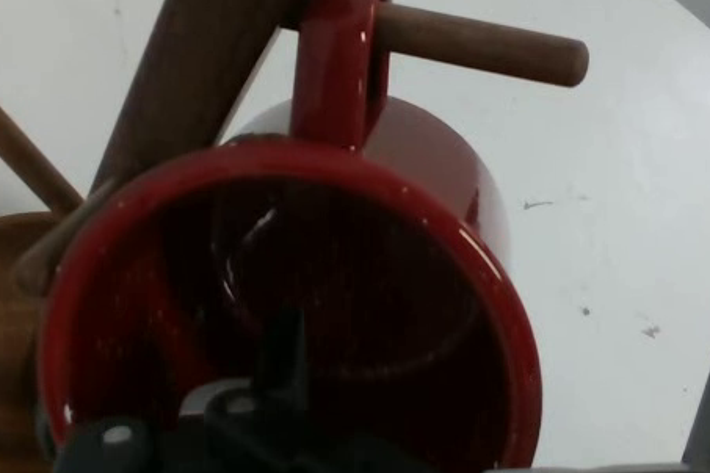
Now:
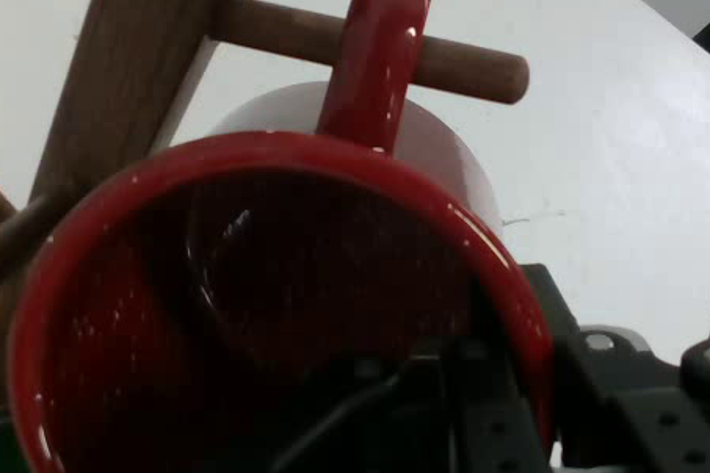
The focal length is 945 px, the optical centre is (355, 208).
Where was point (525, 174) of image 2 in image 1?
[549, 160]
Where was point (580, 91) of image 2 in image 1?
[605, 80]
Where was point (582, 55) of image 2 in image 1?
[607, 45]
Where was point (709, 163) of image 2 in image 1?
out of view
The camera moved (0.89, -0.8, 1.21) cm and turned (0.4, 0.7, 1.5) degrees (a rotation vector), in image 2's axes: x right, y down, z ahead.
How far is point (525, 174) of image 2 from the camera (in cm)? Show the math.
Match in image 1: (549, 160)
Lens distortion: small
Without the rotation = (549, 160) rotated by (-0.4, -0.7, -1.5) degrees = (536, 162)
Disparity in y = 162 − 174 = -12 px
Pixels from centre = 162 − 208 = -46 px
Depth = (focal length × move down − pixels from centre × move ahead) / disparity = (945 × (-0.8) − (-46) × 1.21) / (-12) = (-756 − (-55.66)) / (-12) = -700.34 / (-12) = 58.4 cm
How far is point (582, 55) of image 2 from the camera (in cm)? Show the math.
Match in image 1: (607, 45)
Lens distortion: small
Without the rotation = (607, 45) rotated by (-0.4, -0.7, -1.5) degrees = (590, 46)
Disparity in y = 46 − 55 = -9 px, too small to triangulate
Estimated depth ≈ 64.8 cm
